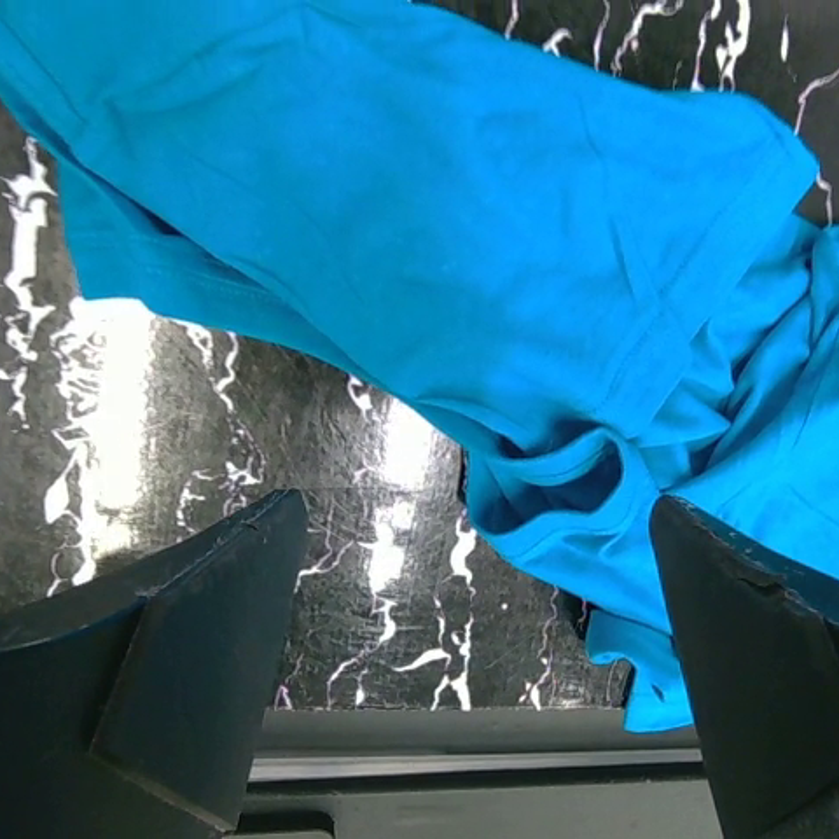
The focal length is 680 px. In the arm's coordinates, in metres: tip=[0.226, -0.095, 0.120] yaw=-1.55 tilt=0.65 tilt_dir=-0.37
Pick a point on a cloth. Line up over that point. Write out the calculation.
Cloth: at (560, 254)
Where the gripper would land: (398, 401)
Error right in the picture ≈ 0.051 m
Error up in the picture ≈ 0.054 m
Picture right, in the arm's axes = (cos(yaw), sin(yaw)) = (cos(-1.55), sin(-1.55)) = (0.021, -1.000)
Picture up, in the arm's axes = (-sin(yaw), cos(yaw)) = (1.000, 0.021)
Move = error right · picture right + error up · picture up = 0.051 · (0.021, -1.000) + 0.054 · (1.000, 0.021) = (0.055, -0.050) m
Target = tip + move = (0.226, -0.095) + (0.055, -0.050) = (0.281, -0.145) m
Length of the move = √(0.055² + (-0.050)²) = 0.074 m
Lined up before the move (within 0.02 m)? 0.074 ≥ 0.02, so no
